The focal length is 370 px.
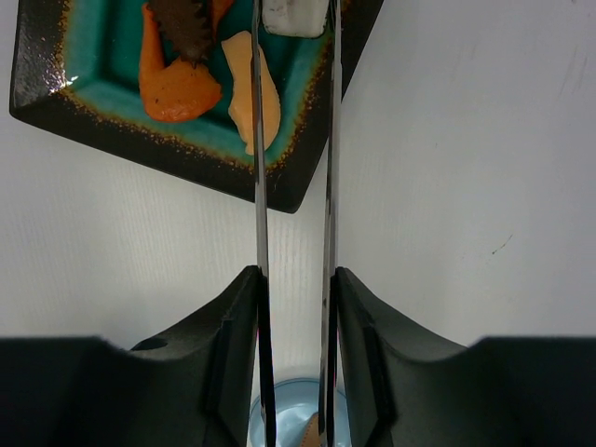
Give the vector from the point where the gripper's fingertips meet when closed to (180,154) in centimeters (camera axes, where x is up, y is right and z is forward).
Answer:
(7.1, -8.4, 10.9)

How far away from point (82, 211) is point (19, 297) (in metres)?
0.10

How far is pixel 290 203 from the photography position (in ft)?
0.89

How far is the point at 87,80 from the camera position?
243mm

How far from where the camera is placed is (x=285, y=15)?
216mm

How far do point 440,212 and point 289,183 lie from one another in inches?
5.23

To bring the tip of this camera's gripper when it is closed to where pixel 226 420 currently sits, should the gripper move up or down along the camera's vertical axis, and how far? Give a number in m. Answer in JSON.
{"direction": "down", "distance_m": 0.024}

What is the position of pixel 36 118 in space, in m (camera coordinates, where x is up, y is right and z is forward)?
(0.073, -0.177, 0.241)

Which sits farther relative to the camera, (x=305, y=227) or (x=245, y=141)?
(x=305, y=227)

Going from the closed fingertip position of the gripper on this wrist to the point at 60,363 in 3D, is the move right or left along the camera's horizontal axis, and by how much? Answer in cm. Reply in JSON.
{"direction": "left", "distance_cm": 2.0}

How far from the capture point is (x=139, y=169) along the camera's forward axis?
0.912 ft

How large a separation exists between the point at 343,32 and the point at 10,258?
12.32 inches

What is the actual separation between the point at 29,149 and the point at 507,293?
0.42m

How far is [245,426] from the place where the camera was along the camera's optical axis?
0.11 meters

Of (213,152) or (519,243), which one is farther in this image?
(519,243)

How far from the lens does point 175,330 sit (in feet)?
0.28

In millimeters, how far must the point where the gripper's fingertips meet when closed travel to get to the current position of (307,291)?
181

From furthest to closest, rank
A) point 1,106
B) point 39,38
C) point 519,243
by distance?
1. point 519,243
2. point 1,106
3. point 39,38

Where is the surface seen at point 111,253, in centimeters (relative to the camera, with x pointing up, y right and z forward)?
(-2.2, -15.8, 30.1)

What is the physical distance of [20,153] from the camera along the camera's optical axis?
26.7 cm

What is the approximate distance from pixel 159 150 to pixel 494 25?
0.832 feet

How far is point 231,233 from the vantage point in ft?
0.99

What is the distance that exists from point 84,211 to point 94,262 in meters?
0.04

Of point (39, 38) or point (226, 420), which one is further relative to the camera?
point (39, 38)

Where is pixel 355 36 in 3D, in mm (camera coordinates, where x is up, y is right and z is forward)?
(124, 35, 235)

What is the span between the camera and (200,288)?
318mm

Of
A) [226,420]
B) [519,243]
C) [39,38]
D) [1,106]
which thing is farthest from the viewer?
[519,243]
